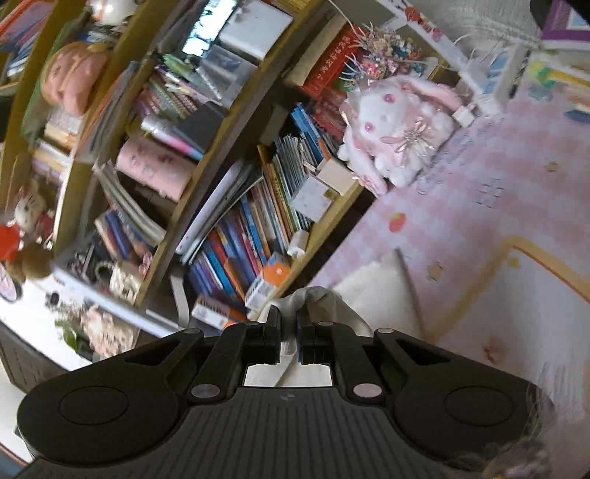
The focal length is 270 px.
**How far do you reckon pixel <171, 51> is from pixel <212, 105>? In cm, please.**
14.5 cm.

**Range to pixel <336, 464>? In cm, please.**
3.6 cm.

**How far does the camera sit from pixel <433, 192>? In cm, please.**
37.6 cm.

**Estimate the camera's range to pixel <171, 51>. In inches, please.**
15.3 in.

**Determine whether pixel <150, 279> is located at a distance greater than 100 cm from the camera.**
No.

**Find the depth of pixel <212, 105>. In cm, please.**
44.4 cm.

